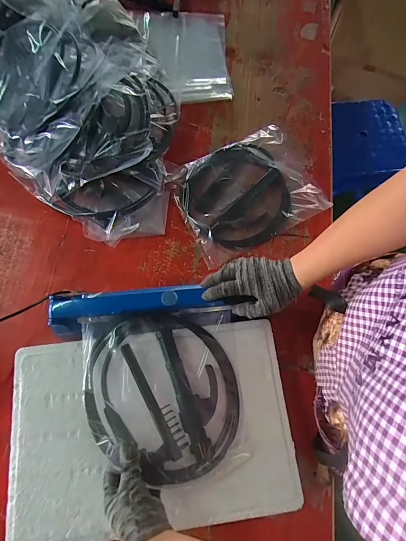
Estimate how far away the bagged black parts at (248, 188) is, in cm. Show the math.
Edges: (184, 222), (307, 161)
Actual span ≈ 29.7 cm
Span in pixels = √((307 − 184)² + (222 − 161)²) = 137 px
Focal length ≈ 310 px
Distance = focal length × actual span / span in pixels = 310 × 29.7 / 137 = 67.2 cm
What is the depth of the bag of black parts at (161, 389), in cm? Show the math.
Edges: (161, 312), (161, 487)
Actual span ≈ 27.0 cm
Span in pixels = 487 − 312 = 175 px
Distance = focal length × actual span / span in pixels = 310 × 27.0 / 175 = 47.8 cm
